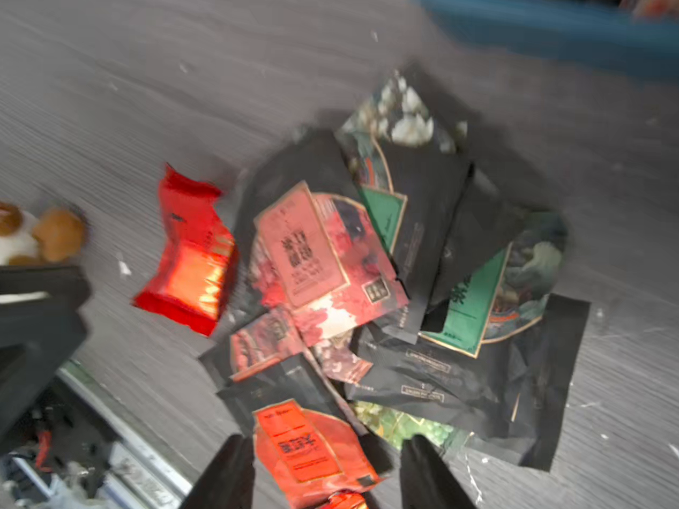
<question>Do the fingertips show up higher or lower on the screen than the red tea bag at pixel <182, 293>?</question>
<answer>Lower.</answer>
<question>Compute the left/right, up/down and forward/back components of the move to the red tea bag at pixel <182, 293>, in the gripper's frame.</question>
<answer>Left 9.2 cm, down 3.0 cm and forward 11.4 cm.</answer>
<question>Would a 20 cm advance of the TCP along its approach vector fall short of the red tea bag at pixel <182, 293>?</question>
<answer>No.</answer>
